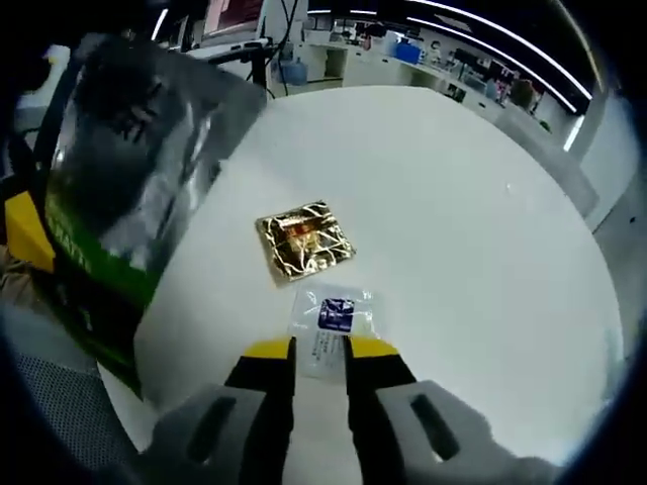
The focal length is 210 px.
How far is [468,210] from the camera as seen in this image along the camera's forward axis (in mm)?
208

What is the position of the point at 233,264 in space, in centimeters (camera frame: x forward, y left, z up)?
(15.0, 6.6, -1.7)

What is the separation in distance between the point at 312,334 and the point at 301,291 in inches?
1.23

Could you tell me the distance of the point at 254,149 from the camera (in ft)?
0.778

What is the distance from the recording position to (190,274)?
141 millimetres

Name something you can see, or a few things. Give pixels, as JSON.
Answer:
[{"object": "small clear sachet", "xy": [332, 314]}]

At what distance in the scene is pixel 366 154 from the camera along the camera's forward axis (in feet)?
0.805

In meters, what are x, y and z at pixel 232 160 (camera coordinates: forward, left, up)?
(0.223, 0.106, 0.097)

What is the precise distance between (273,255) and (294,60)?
133.10 inches

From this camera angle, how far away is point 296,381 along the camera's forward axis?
0.354 feet

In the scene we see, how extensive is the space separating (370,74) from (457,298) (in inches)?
105.04

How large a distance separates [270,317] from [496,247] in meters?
0.241

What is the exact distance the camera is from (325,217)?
0.592 ft

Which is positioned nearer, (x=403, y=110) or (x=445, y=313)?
(x=445, y=313)

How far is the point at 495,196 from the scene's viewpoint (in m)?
0.237

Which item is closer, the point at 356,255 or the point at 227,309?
the point at 227,309

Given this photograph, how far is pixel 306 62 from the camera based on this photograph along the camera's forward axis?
231.7 cm

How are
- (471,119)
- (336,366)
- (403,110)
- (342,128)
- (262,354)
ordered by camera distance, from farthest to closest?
(471,119) → (403,110) → (342,128) → (336,366) → (262,354)
